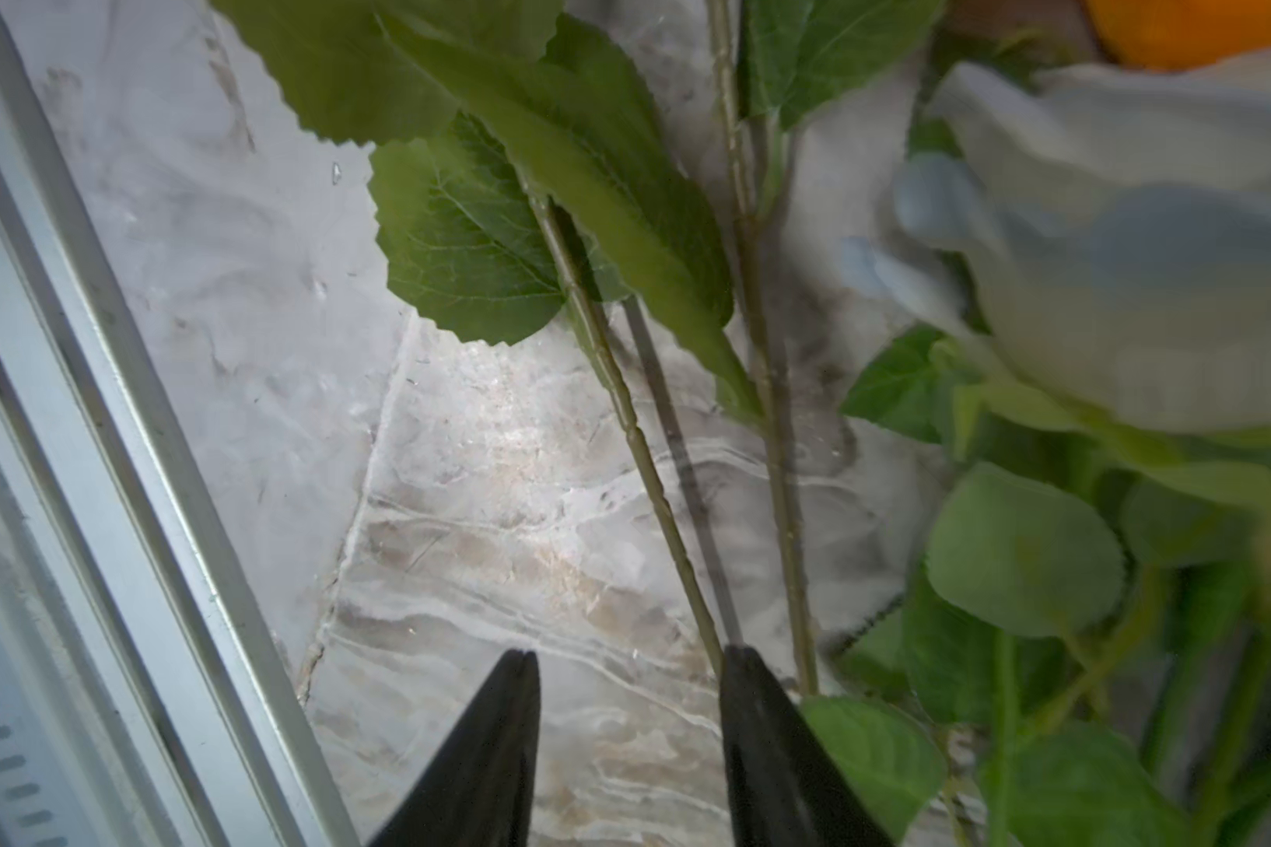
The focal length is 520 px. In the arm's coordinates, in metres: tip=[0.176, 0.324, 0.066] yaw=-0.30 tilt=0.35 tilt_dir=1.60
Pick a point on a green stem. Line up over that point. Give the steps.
Green stem: pixel (649, 478)
Spot straight below the gripper: (658, 538)
Error right in the picture: about -0.002 m
Error up in the picture: about 0.017 m
Picture right, in the arm's axes = (cos(yaw), sin(yaw)) = (cos(-0.30), sin(-0.30)) = (0.955, -0.296)
Picture up, in the arm's axes = (-sin(yaw), cos(yaw)) = (0.296, 0.955)
Move = error right * picture right + error up * picture up = -0.002 * (0.955, -0.296) + 0.017 * (0.296, 0.955) = (0.003, 0.017) m
Goal = tip + move = (0.176, 0.324) + (0.003, 0.017) = (0.179, 0.341) m
Length of the move = sqrt(0.003^2 + 0.017^2) = 0.017 m
Lined up already (within 0.02 m)? 0.017 < 0.02, so yes
